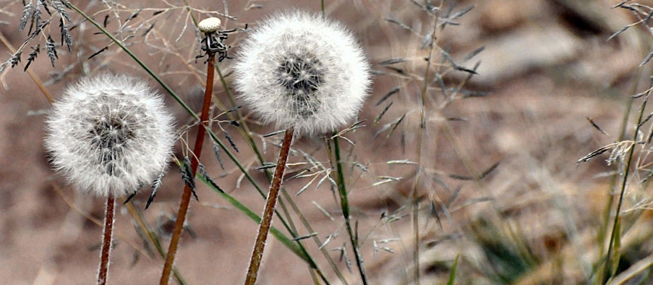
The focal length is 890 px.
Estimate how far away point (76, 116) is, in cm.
29.1
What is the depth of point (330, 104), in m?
0.286
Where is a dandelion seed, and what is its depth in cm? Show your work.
Location: (302, 72)
Opposite edges: (238, 54), (366, 92)
Apparent size = √((366 - 238)² + (92 - 54)²) = 134 px
Real size ≈ 4.3 cm
Depth = focal length · real size / apparent size = 890 · 4.3 / 134 = 28.6 cm
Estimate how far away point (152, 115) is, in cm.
29.2
